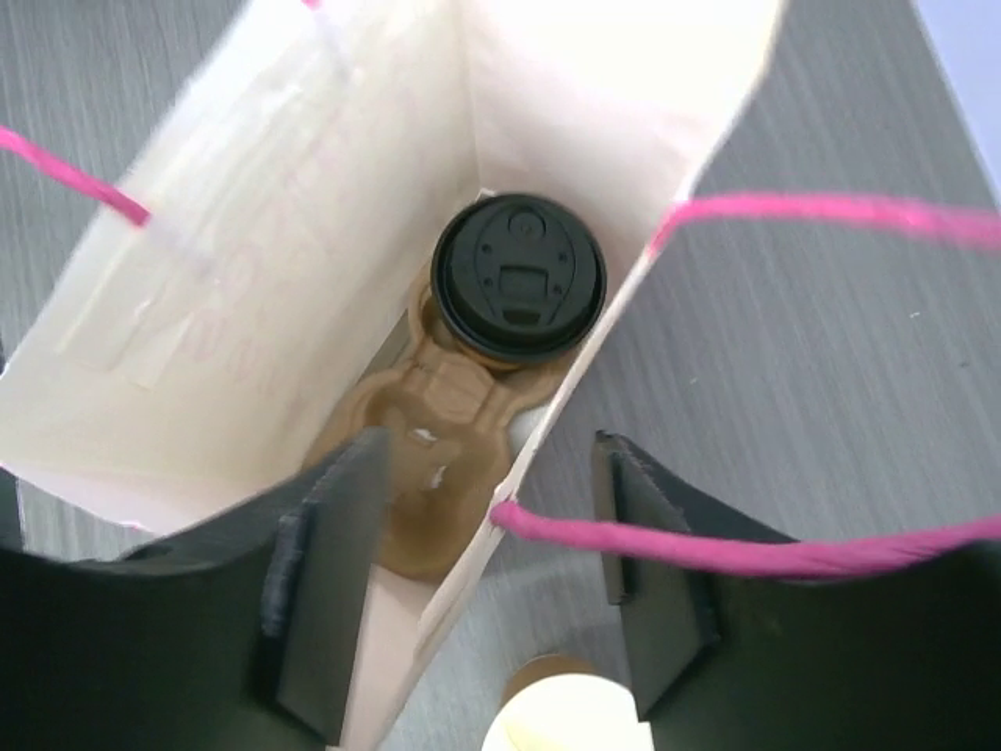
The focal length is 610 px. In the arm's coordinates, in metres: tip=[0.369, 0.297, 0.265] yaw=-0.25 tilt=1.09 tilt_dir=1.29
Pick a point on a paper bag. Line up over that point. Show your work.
Paper bag: at (193, 351)
Spot straight below the gripper: (470, 484)
Offset right in the picture ≈ -0.095 m
Offset up in the picture ≈ 0.034 m
Picture right, in the arm's axes = (cos(yaw), sin(yaw)) = (cos(-0.25), sin(-0.25)) = (0.969, -0.247)
Picture up, in the arm's axes = (-sin(yaw), cos(yaw)) = (0.247, 0.969)
Move = offset right * picture right + offset up * picture up = -0.095 * (0.969, -0.247) + 0.034 * (0.247, 0.969) = (-0.084, 0.056) m
Goal = tip + move = (0.369, 0.297) + (-0.084, 0.056) = (0.285, 0.353) m
Distance to move = sqrt((-0.084)^2 + 0.056^2) = 0.101 m
Already lined up (within 0.02 m)? 0.101 >= 0.02, so no
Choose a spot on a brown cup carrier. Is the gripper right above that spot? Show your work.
Brown cup carrier: at (446, 410)
Spot straight below the gripper: (470, 484)
Offset right in the picture ≈ -0.015 m
Offset up in the picture ≈ 0.042 m
Picture right, in the arm's axes = (cos(yaw), sin(yaw)) = (cos(-0.25), sin(-0.25)) = (0.969, -0.247)
Picture up, in the arm's axes = (-sin(yaw), cos(yaw)) = (0.247, 0.969)
Move = offset right * picture right + offset up * picture up = -0.015 * (0.969, -0.247) + 0.042 * (0.247, 0.969) = (-0.004, 0.044) m
Goal = tip + move = (0.369, 0.297) + (-0.004, 0.044) = (0.365, 0.341) m
Distance to move = sqrt((-0.004)^2 + 0.044^2) = 0.044 m
Lined up (within 0.02 m)? 0.044 >= 0.02, so no
